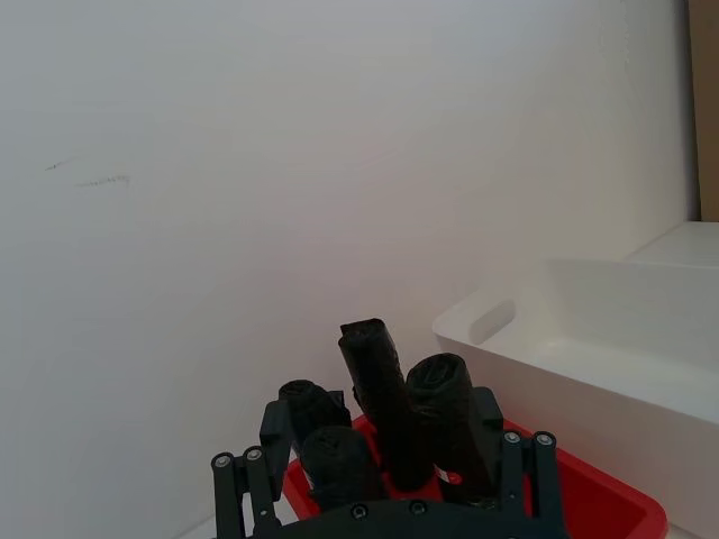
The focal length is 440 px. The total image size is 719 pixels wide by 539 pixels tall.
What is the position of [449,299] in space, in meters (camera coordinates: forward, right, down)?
(0.569, 0.114, 0.047)

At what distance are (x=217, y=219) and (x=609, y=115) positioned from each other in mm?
616

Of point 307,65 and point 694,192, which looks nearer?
point 307,65

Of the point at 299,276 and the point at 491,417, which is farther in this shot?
the point at 299,276

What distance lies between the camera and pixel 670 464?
0.943 ft

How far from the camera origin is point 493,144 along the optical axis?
57.9 centimetres

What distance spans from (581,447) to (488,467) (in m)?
0.24

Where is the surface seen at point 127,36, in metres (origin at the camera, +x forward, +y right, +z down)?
(0.376, -0.201, -0.195)

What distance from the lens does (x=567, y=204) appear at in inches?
26.03

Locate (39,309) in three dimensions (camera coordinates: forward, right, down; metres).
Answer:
(0.365, -0.268, 0.039)

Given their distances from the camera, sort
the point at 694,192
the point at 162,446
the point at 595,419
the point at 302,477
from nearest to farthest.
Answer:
the point at 595,419 → the point at 302,477 → the point at 162,446 → the point at 694,192

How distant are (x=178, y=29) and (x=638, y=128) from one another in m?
0.71

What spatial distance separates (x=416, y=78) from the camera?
513 millimetres

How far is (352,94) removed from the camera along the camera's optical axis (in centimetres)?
47.9

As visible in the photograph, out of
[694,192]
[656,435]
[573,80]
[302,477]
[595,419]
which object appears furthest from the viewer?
[694,192]

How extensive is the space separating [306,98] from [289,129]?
3.8 cm

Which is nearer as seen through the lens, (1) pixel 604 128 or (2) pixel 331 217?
(2) pixel 331 217

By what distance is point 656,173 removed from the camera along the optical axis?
0.76 metres

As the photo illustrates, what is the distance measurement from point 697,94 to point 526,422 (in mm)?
701

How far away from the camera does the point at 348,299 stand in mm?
500

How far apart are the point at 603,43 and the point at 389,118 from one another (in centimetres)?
40.3

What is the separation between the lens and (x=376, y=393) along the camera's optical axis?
1.218ft

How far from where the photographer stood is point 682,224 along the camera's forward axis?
2.677ft
